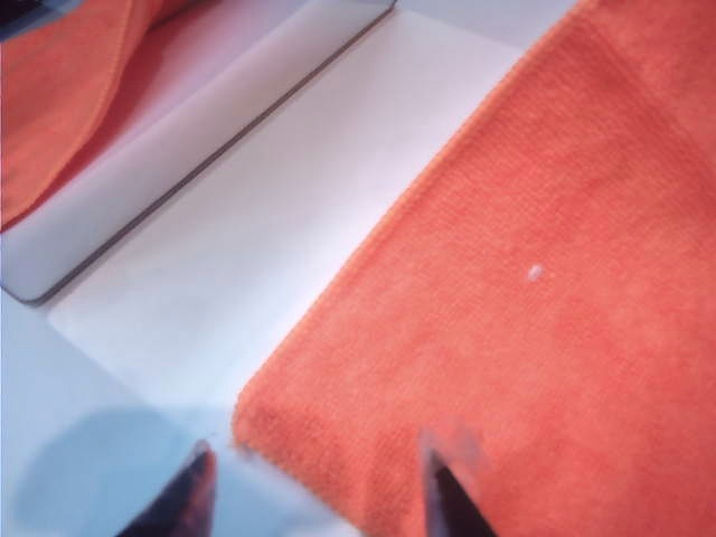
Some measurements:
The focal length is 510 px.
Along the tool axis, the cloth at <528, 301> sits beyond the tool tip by 7 centimeters.
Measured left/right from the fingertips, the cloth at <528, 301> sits 6 centimeters right.
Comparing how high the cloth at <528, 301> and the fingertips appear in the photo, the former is higher.
